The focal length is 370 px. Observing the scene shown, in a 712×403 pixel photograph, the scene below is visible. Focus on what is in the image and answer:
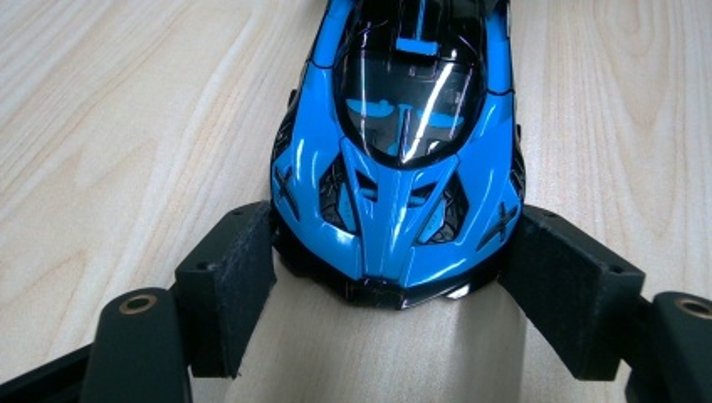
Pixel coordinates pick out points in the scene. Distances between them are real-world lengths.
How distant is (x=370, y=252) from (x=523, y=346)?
54mm

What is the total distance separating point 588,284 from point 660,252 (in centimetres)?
6.9

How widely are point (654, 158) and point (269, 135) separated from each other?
135 mm

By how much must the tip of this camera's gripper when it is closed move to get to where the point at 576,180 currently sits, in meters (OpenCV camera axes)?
(0.064, -0.015, 0.008)

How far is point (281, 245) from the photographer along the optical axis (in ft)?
0.294

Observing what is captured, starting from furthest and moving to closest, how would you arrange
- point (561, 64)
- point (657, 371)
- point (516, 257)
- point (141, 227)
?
point (561, 64) → point (141, 227) → point (516, 257) → point (657, 371)

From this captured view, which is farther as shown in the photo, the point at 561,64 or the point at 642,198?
the point at 561,64

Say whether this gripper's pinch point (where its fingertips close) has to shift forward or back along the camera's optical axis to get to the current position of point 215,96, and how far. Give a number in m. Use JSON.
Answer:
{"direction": "forward", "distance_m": 0.022}

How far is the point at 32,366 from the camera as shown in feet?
0.311

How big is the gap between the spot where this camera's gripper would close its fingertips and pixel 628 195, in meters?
0.081

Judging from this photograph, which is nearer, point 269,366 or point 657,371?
point 657,371

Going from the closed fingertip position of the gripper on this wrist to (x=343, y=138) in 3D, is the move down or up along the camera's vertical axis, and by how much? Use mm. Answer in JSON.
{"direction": "up", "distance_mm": 22}

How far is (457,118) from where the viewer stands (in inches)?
3.45

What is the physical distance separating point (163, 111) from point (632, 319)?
147 mm

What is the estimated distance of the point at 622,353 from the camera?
0.209 feet

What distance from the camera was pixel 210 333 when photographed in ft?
0.214

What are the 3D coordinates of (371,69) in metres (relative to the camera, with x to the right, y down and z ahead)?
(0.004, -0.033, 0.092)

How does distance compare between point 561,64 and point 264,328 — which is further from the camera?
point 561,64

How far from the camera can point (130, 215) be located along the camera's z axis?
11.4 centimetres

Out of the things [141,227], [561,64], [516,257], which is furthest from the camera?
[561,64]

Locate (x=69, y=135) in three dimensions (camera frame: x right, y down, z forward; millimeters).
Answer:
(-101, -23, 127)

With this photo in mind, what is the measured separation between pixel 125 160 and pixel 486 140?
115 mm

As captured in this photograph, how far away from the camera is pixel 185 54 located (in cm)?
14.5

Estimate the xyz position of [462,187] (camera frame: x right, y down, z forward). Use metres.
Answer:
(0.024, -0.003, 0.083)

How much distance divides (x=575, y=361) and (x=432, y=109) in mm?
61

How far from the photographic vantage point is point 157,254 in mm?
109

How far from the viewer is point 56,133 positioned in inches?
5.02
